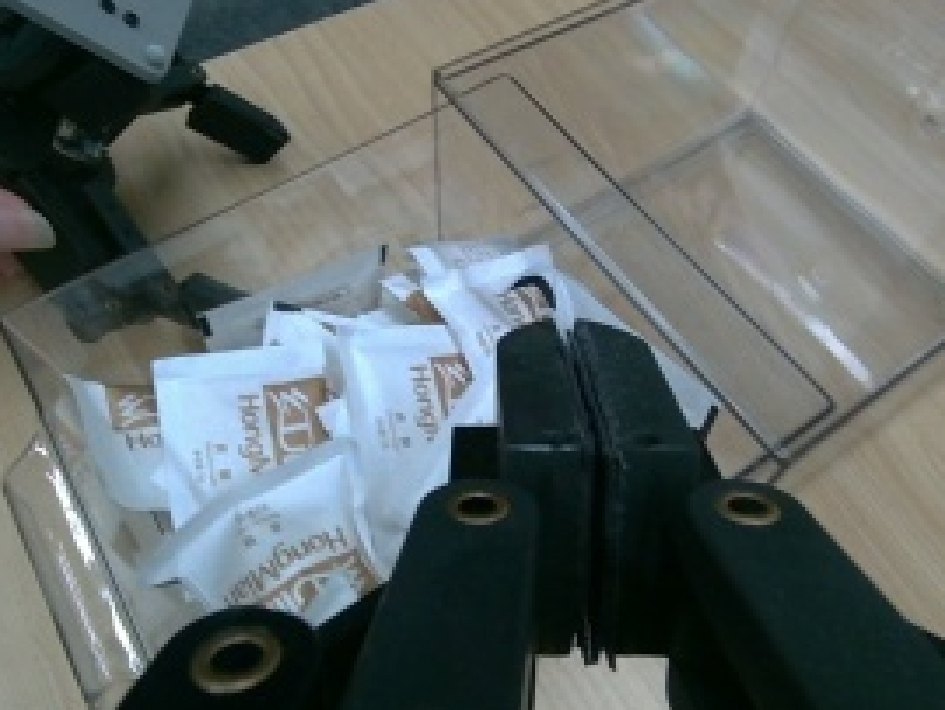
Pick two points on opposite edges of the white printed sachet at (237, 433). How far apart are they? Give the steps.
True size ≈ 4.3 cm
Endpoints: (166, 440), (319, 425)
Size in pixels = √((319 - 166)² + (440 - 425)²) = 154 px
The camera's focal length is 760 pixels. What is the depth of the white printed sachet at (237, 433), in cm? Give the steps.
Depth = focal length · true size / size in pixels = 760 · 4.3 / 154 = 21.2 cm
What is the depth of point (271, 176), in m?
0.360
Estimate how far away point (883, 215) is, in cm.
35.7
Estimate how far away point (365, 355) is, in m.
0.232
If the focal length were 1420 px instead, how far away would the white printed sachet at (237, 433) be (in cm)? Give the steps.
Depth = focal length · true size / size in pixels = 1420 · 4.3 / 154 = 39.6 cm
